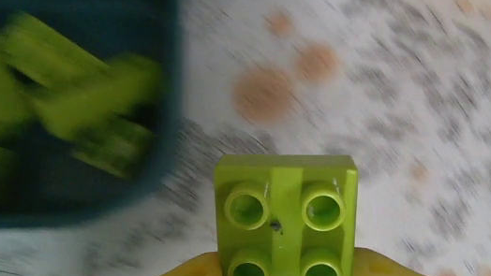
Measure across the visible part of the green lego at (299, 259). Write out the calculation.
True size ≈ 3.0 cm
Edge pixels: (220, 259), (352, 259)
Apparent size = 352 − 220 = 132 px
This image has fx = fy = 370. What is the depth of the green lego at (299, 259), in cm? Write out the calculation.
Depth = focal length × true size ÷ apparent size = 370 × 3.0 ÷ 132 = 8.4 cm
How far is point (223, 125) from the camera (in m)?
0.234
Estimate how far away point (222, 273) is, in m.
0.084
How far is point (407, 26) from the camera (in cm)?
25.6
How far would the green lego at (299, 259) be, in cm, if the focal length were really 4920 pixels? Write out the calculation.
Depth = focal length × true size ÷ apparent size = 4920 × 3.0 ÷ 132 = 111.8 cm
